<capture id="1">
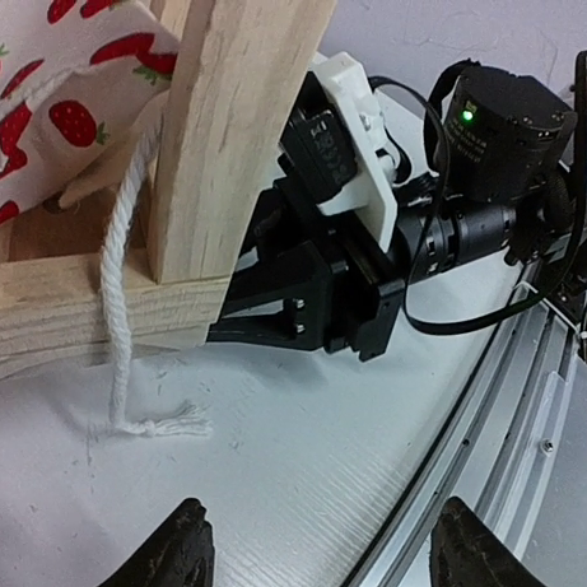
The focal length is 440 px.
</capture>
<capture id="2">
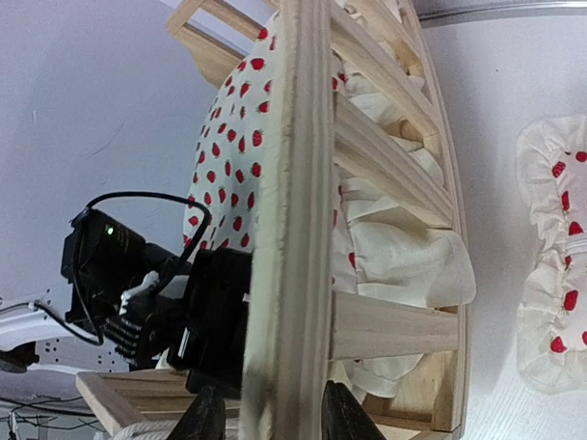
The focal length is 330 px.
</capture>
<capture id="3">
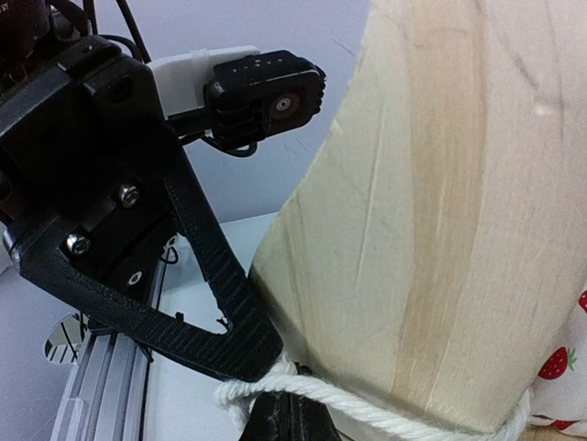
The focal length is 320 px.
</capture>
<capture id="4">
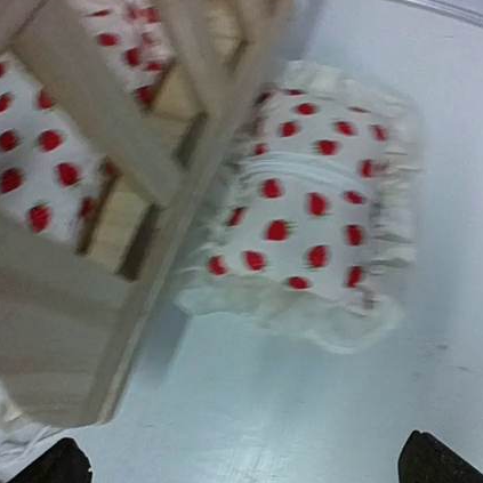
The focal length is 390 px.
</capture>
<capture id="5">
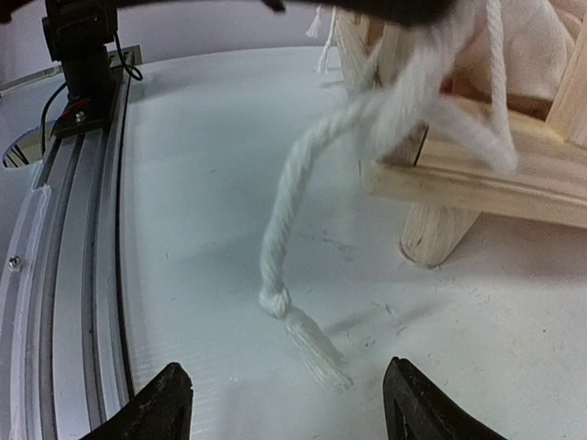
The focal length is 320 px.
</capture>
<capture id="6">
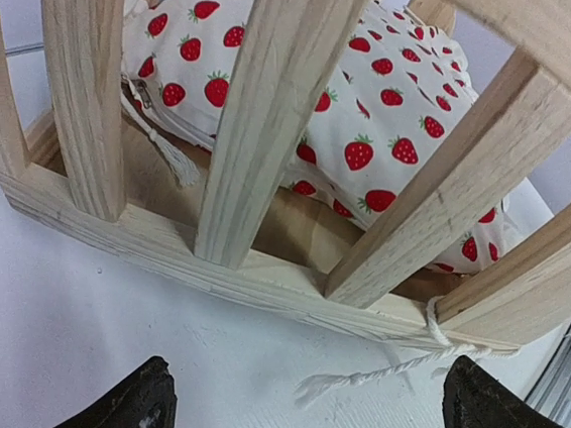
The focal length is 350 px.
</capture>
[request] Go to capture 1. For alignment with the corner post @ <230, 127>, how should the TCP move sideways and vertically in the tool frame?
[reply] left 1.9 centimetres and up 8.3 centimetres
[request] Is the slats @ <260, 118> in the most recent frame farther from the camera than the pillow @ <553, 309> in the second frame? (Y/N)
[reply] N
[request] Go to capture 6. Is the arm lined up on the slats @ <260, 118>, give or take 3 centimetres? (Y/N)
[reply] N
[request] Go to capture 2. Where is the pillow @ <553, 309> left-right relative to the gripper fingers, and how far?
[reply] right 24.0 centimetres
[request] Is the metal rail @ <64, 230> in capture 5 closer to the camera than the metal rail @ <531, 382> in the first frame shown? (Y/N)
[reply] Y
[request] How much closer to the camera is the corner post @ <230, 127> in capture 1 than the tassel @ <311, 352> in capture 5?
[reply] 7.1 centimetres
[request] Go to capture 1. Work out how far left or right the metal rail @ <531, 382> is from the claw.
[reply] right 17.1 centimetres
